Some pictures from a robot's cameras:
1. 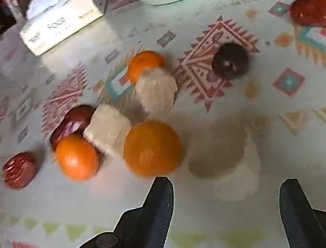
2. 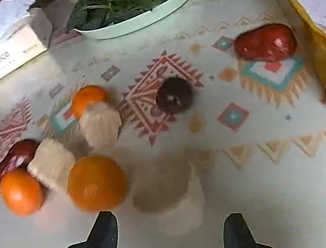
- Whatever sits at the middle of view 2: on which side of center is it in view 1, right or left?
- right
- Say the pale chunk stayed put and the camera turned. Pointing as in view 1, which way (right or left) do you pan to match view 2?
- right
